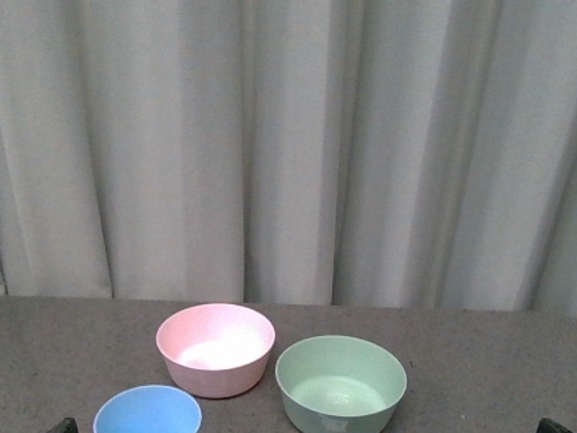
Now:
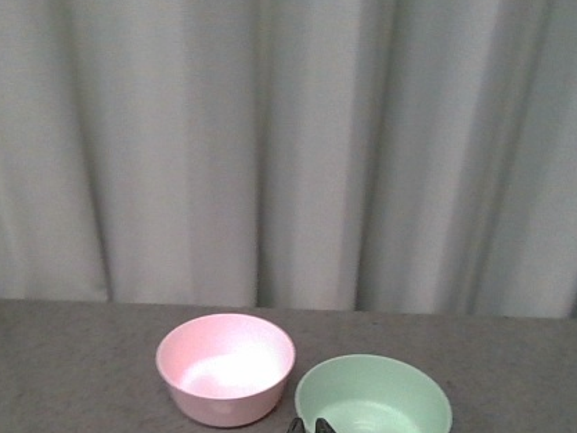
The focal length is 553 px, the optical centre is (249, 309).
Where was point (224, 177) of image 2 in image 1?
[215, 185]
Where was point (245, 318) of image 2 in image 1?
[233, 308]
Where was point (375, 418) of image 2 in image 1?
[345, 390]
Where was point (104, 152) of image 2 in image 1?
[110, 164]
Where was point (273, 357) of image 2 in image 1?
[256, 337]
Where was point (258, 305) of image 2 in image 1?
[245, 301]
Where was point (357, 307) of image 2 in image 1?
[333, 303]
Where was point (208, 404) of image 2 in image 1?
[200, 375]
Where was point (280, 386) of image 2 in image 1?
[262, 362]
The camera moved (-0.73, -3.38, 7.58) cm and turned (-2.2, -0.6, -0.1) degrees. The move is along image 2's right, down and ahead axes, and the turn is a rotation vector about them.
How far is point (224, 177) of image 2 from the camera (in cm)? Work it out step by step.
Match in image 1: (215, 185)
Lens distortion: small
With the camera's turn undone = (215, 185) rotated by (2.2, 0.6, 0.1) degrees = (221, 163)
Parallax in y = 163 − 177 = -14 px
Pixels from centre = 163 − 309 = -146 px
Depth = (focal length × move down − pixels from centre × move ahead) ÷ parallax = (553 × (-3.38) − (-146) × 7.58) ÷ (-14) = (-1869.14 − (-1106.68)) ÷ (-14) = -762.46 ÷ (-14) = 54.5 cm
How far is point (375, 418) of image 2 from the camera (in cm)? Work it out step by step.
Match in image 1: (345, 390)
Lens distortion: small
With the camera's turn undone = (345, 390) rotated by (2.2, 0.6, 0.1) degrees = (350, 369)
Parallax in y = 369 − 418 = -49 px
Pixels from centre = 369 − 309 = 60 px
Depth = (focal length × move down − pixels from centre × move ahead) ÷ parallax = (553 × (-3.38) − 60 × 7.58) ÷ (-49) = (-1869.14 − 454.8) ÷ (-49) = -2323.94 ÷ (-49) = 47.4 cm
